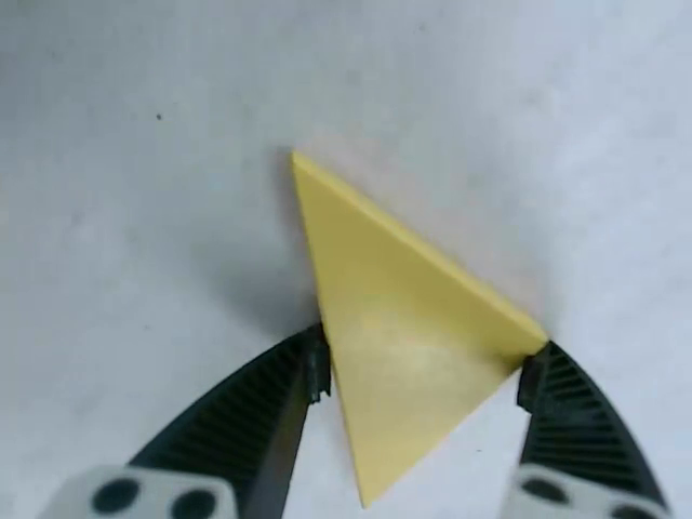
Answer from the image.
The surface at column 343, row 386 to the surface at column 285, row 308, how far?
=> 2.5 cm
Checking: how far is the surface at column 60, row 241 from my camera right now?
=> 10.8 cm
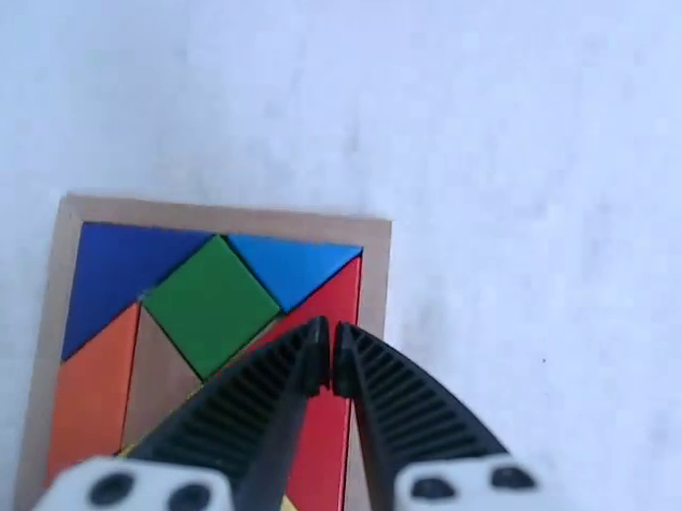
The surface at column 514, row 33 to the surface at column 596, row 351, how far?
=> 11.9 cm
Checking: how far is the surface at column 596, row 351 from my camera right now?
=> 16.5 cm
